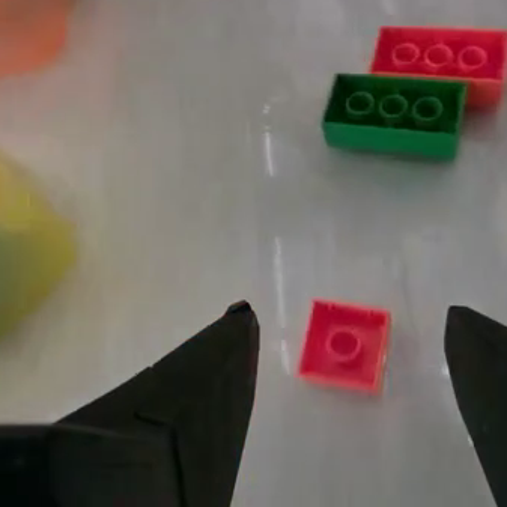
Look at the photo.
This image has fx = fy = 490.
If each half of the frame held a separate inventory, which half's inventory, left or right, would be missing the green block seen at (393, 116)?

Left.

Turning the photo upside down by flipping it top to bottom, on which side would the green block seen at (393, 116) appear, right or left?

Right.

